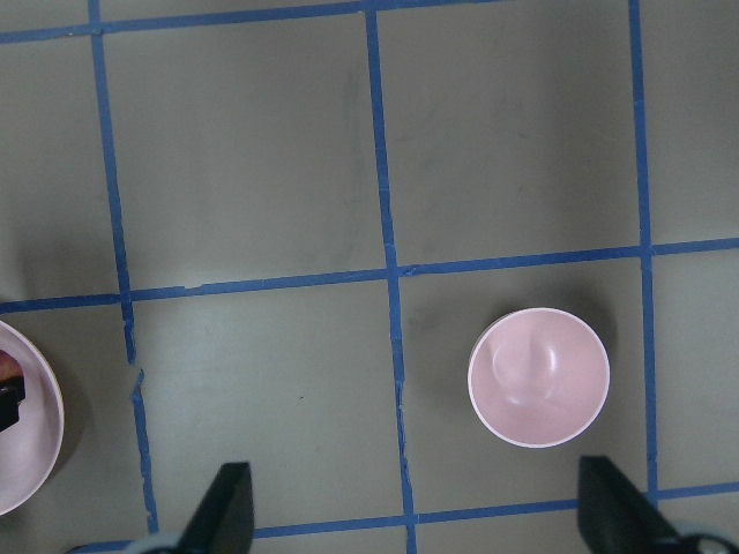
How far are the gripper fingertips from the small pink bowl located at column 539, row 374? Reply in plain English.
Answer: The Euclidean distance from the gripper fingertips to the small pink bowl located at column 539, row 374 is 14.6 inches.
